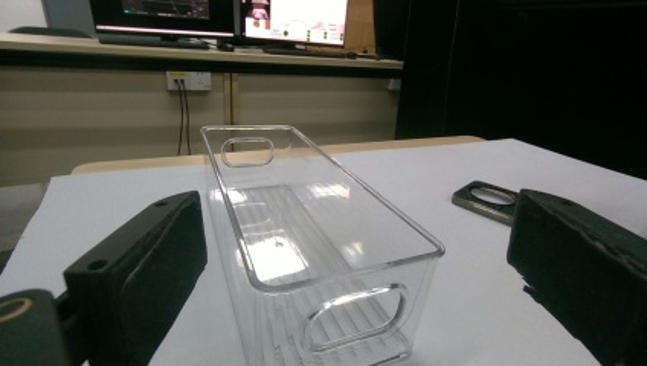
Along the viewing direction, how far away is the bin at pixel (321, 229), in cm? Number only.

30.3

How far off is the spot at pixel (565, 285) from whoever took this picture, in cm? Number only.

7.3

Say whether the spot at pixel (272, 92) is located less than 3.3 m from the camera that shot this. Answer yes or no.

yes

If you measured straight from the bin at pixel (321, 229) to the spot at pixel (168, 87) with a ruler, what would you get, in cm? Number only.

127.0

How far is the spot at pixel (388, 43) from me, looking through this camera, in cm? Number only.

229.2

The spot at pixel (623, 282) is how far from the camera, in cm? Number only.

6.0

